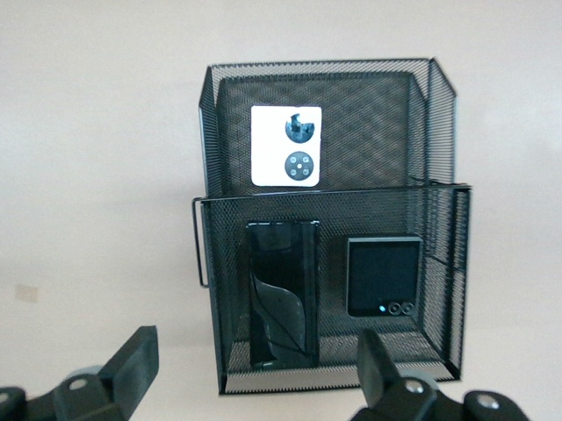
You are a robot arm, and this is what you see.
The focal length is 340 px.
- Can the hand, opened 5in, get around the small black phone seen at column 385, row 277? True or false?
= true
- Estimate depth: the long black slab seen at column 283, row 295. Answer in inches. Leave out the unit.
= 13.4
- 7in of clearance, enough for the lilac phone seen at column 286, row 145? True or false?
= true
